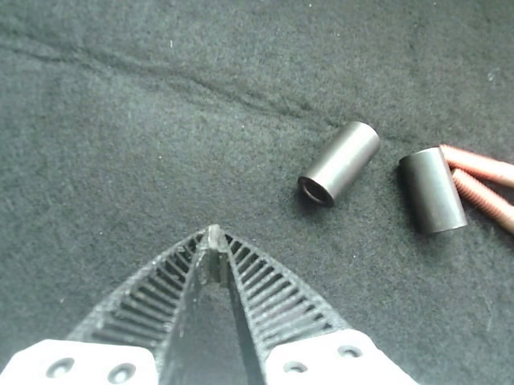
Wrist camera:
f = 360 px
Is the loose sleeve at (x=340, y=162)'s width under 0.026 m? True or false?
True.
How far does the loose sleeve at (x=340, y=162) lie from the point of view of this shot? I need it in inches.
5.2 in.
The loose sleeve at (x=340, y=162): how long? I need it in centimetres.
3.5 cm.
